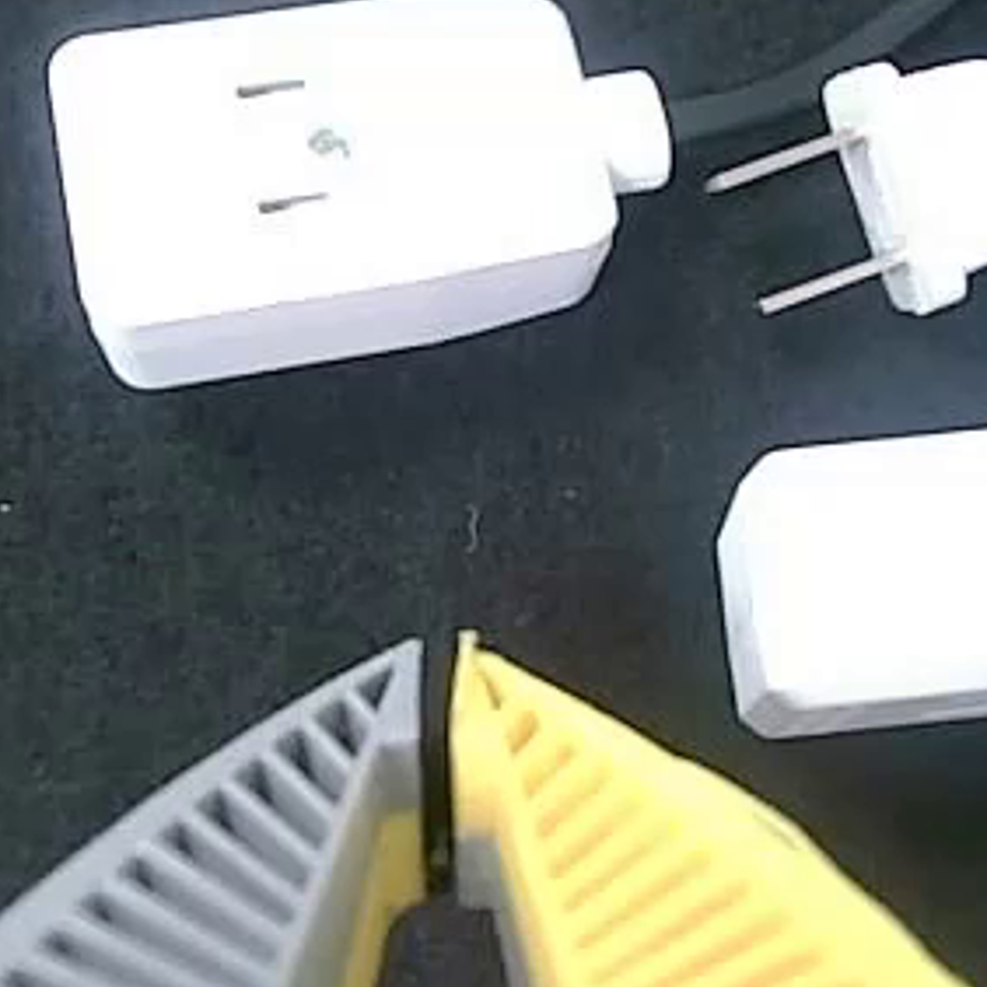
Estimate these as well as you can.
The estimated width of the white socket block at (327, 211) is thirty-three millimetres.
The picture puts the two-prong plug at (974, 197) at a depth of one hundred forty-nine millimetres.
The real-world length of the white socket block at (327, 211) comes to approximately fifty-six millimetres.
